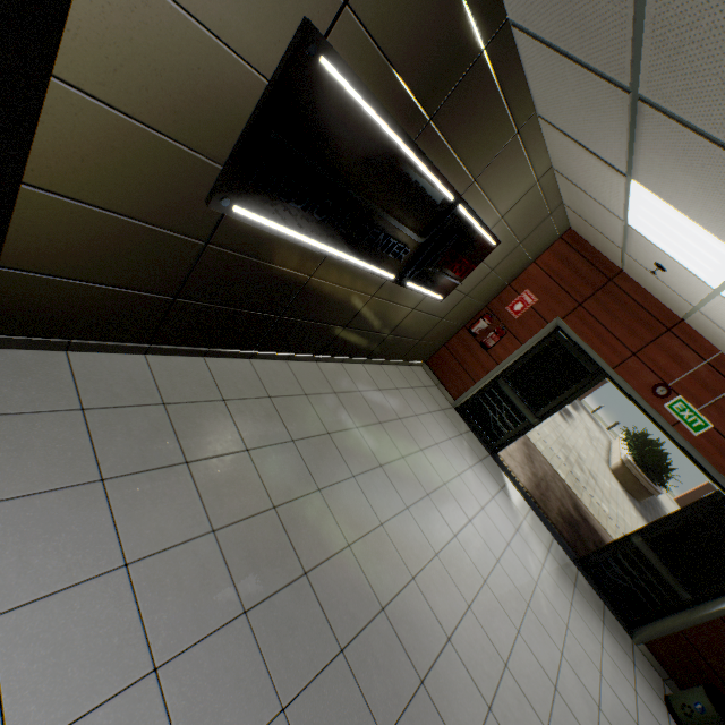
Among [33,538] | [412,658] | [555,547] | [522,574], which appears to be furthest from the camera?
[555,547]

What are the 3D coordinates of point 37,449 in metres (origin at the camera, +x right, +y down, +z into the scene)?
(-1.77, 0.47, 1.97)

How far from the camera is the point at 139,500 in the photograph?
2.14 m

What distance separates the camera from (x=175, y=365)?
3.00 m

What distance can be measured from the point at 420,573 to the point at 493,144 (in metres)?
3.85

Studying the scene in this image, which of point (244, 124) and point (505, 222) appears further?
point (505, 222)

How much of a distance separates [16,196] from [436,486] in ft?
14.2

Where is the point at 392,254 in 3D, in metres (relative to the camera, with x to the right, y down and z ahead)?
(0.29, -1.05, 3.52)

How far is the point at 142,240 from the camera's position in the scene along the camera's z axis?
7.09 feet

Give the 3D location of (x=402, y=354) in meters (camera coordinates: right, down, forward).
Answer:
(0.66, -0.14, 5.97)

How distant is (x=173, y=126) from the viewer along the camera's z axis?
5.91 ft

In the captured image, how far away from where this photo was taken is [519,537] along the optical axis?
490 cm

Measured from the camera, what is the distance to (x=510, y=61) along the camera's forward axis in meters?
2.59

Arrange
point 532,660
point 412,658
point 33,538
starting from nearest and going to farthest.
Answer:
point 33,538 < point 412,658 < point 532,660

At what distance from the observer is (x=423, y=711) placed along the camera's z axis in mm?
2393

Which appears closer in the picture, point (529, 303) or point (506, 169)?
point (506, 169)

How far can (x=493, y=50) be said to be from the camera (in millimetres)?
2441

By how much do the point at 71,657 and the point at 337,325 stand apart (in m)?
3.23

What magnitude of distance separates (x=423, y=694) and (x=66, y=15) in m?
4.01

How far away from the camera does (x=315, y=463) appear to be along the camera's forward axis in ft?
10.8

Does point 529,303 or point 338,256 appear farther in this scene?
point 529,303

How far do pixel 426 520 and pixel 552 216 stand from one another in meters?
4.29

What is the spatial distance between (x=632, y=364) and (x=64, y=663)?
6.34 meters
